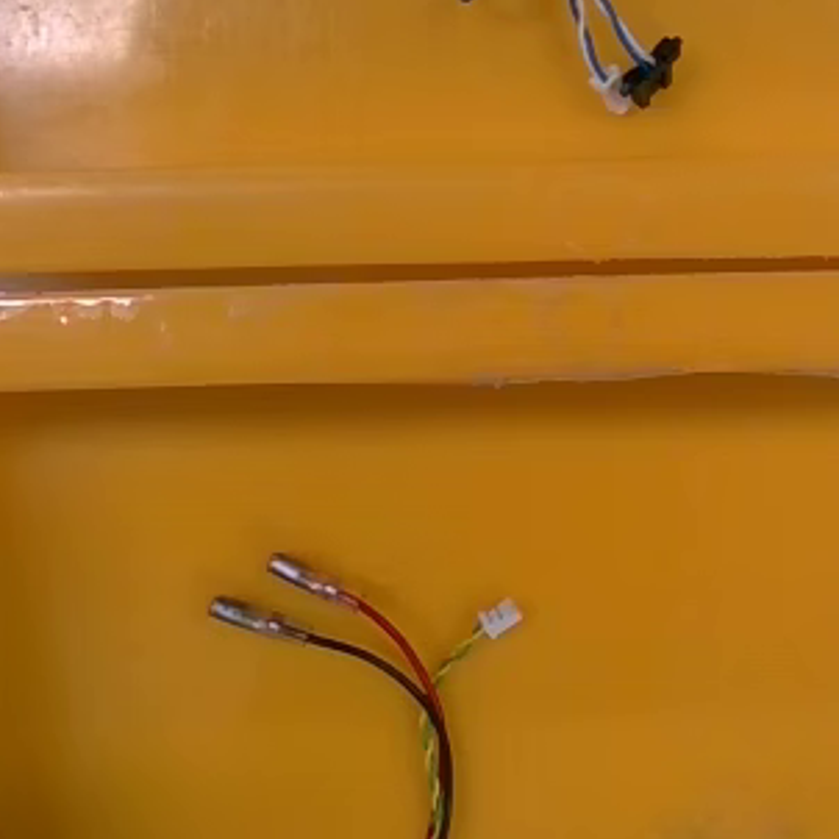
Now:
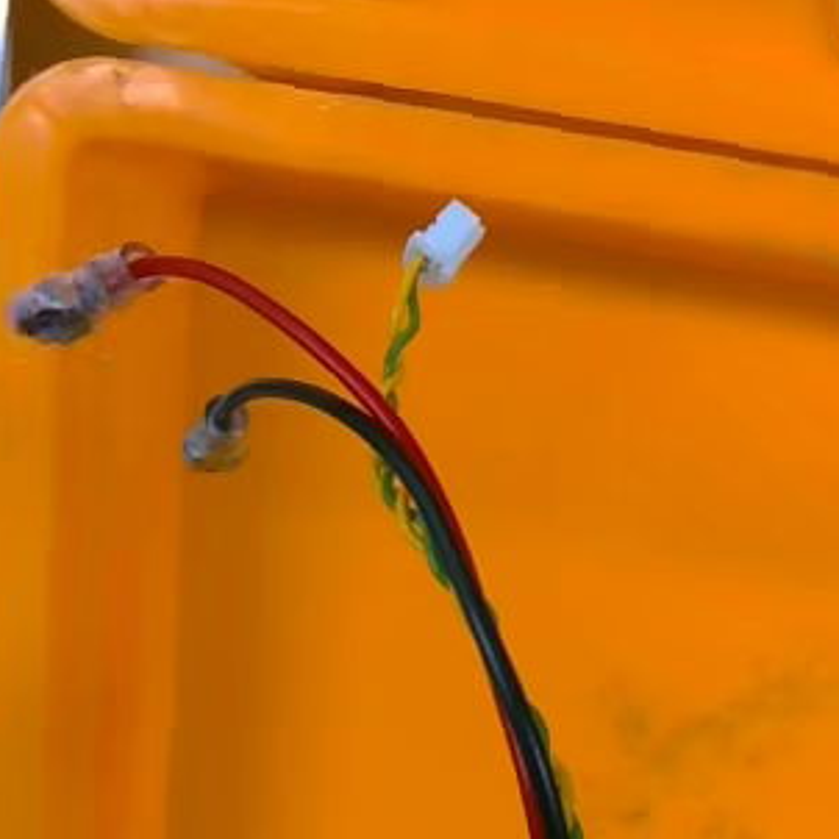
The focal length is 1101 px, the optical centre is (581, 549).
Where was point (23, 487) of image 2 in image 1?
out of view
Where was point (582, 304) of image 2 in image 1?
[355, 449]
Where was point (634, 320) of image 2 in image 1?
[421, 456]
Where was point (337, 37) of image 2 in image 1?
out of view
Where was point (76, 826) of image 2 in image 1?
out of view
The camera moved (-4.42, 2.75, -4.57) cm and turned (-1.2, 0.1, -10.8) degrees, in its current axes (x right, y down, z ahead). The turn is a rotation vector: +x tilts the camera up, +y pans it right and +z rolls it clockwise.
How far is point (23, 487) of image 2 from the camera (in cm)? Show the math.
Match in image 1: out of view, so can't triangulate
Depth ≈ 23.5 cm
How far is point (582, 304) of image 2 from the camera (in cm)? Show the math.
Match in image 1: (355, 449)
Lens distortion: small
Corrected for the turn = (355, 449) rotated by (1.2, -0.1, 10.8) degrees = (377, 385)
Disparity in x = 377 - 582 = -205 px
Pixels from centre = 377 - 581 = -204 px
Depth = (focal length · move right - pixels from centre · move ahead) / disparity = (1101 · (-4.42) - (-204) · (-4.57)) / (-205) = (-4866.42 - 932.28) / (-205) = -5798.7 / (-205) = 28.3 cm
